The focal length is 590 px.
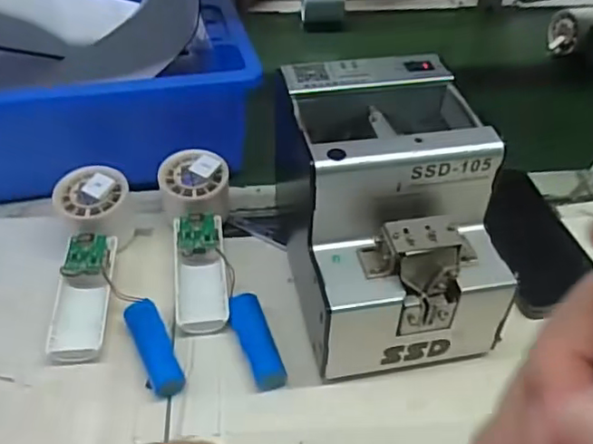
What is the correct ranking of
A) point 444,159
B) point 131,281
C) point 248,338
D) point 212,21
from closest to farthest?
point 444,159, point 248,338, point 131,281, point 212,21

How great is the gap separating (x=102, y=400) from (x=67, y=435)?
0.030 metres

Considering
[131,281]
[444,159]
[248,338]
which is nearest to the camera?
[444,159]

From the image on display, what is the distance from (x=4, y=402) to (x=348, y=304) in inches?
9.35

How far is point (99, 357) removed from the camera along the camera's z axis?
412 mm

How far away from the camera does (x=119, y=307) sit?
0.431 metres

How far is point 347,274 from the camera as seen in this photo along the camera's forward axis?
0.376 meters

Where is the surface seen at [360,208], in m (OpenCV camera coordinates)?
(0.042, -0.009, 0.389)

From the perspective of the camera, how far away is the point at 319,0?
0.826 meters

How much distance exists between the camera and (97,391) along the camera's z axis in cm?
39.8

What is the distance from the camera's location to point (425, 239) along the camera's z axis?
1.202 feet

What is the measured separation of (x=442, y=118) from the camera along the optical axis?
442 mm

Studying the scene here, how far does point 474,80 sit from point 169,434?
0.738 m

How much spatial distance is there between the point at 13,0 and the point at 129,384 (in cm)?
53.7

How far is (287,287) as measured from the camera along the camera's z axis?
0.474 metres

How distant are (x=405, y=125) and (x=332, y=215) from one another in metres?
0.104

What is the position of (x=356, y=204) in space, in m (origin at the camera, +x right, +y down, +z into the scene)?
(0.039, -0.012, 0.387)

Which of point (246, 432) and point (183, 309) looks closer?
point (246, 432)

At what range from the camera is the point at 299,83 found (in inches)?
16.20

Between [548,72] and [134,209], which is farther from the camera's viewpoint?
[548,72]

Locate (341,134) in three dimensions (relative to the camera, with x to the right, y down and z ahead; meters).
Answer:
(0.034, -0.066, 0.447)

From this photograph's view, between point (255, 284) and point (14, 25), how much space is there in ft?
1.485
